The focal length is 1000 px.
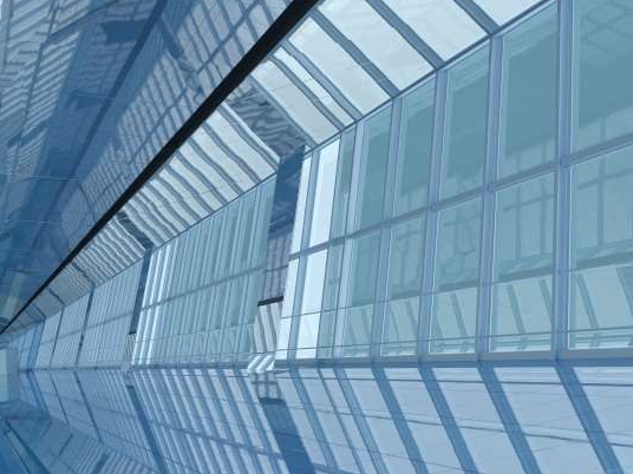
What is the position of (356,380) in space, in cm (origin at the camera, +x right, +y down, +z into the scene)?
(53, 181, 1446)

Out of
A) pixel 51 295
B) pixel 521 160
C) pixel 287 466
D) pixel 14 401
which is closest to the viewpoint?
pixel 287 466

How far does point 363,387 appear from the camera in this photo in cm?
1300

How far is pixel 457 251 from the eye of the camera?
37.9 metres

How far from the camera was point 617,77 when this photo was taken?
140ft

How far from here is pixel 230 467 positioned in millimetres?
7625

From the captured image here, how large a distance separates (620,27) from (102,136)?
34.1 metres

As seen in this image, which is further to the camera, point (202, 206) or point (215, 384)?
point (202, 206)

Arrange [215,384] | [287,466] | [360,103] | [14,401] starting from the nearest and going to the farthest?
[287,466] → [360,103] → [215,384] → [14,401]

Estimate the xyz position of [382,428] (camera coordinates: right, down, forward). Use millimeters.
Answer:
(504, 1406, 8463)

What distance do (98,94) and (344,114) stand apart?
720cm

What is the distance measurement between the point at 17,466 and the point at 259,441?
2650 millimetres

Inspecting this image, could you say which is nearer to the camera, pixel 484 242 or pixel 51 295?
pixel 484 242

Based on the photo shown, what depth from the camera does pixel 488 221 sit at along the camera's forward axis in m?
14.7

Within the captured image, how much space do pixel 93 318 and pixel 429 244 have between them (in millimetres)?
42707

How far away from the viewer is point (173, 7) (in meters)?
9.09

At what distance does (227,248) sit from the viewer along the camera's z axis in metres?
53.0

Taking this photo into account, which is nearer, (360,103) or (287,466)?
(287,466)

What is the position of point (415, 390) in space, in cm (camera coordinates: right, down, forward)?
(103, 152, 1134)

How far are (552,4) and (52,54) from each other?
6.94 metres

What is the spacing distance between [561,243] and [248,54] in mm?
4586

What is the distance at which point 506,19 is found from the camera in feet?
45.8

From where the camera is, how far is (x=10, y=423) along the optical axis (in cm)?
1738
